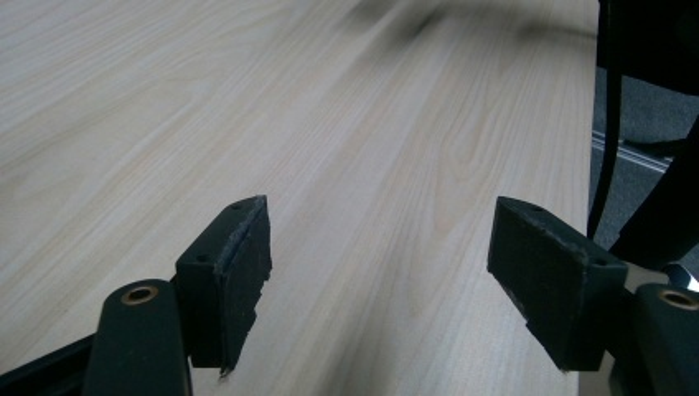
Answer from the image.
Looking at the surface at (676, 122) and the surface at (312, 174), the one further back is the surface at (676, 122).
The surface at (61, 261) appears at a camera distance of 14.8 cm.
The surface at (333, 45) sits 26.0 cm from the camera.
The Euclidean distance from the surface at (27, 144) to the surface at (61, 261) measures 7.8 cm.
